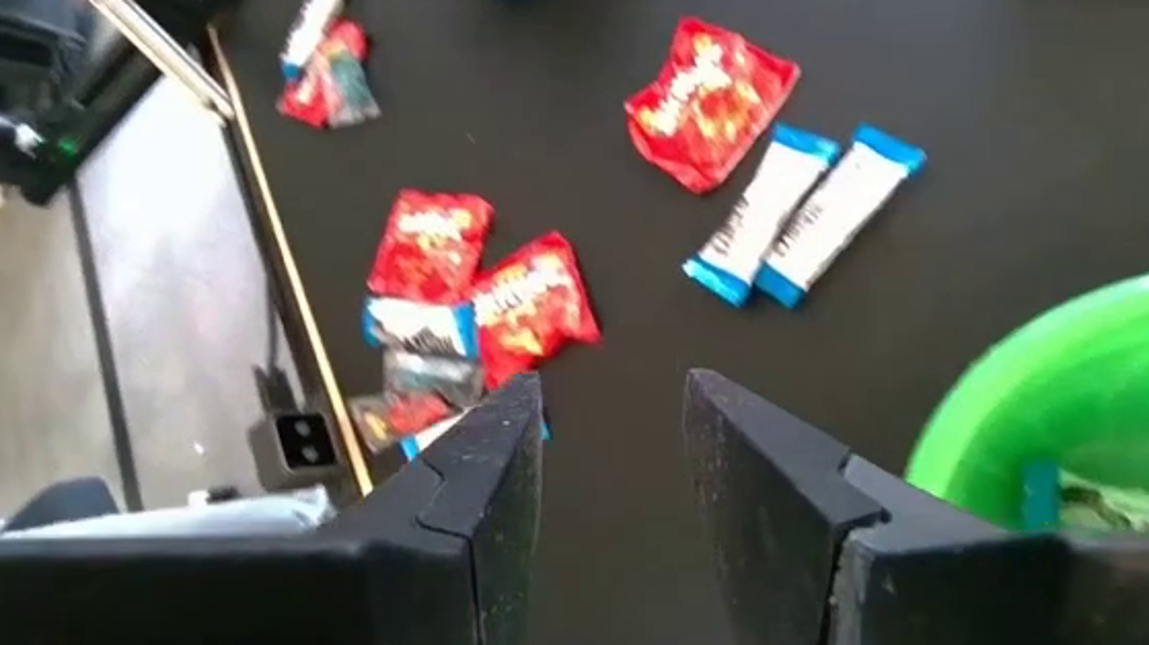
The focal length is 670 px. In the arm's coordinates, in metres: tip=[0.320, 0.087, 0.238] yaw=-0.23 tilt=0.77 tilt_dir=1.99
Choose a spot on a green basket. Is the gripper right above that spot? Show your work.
Green basket: at (1078, 395)
Going straight down, the gripper lands at: (844, 425)
Offset right in the image ≈ 0.089 m
Offset up in the image ≈ 0.011 m
Image right, in the arm's axes = (cos(yaw), sin(yaw)) = (cos(-0.23), sin(-0.23)) = (0.974, -0.228)
Image up, in the arm's axes = (-sin(yaw), cos(yaw)) = (0.228, 0.974)
Move = offset right × image right + offset up × image up = 0.089 × (0.974, -0.228) + 0.011 × (0.228, 0.974) = (0.089, -0.010) m
Goal = tip + move = (0.320, 0.087) + (0.089, -0.010) = (0.409, 0.077) m
Distance to move = √(0.089² + (-0.010)²) = 0.090 m
Lined up (within 0.02 m)? 0.090 ≥ 0.02, so no
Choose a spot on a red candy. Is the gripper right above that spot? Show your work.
Red candy: at (714, 99)
Going straight down, the gripper lands at: (844, 425)
Offset right in the image ≈ -0.049 m
Offset up in the image ≈ 0.174 m
Image right, in the arm's axes = (cos(yaw), sin(yaw)) = (cos(-0.23), sin(-0.23)) = (0.974, -0.228)
Image up, in the arm's axes = (-sin(yaw), cos(yaw)) = (0.228, 0.974)
Move = offset right × image right + offset up × image up = -0.049 × (0.974, -0.228) + 0.174 × (0.228, 0.974) = (-0.008, 0.181) m
Goal = tip + move = (0.320, 0.087) + (-0.008, 0.181) = (0.312, 0.268) m
Distance to move = √((-0.008)² + 0.181²) = 0.181 m
Lined up (within 0.02 m)? 0.181 ≥ 0.02, so no
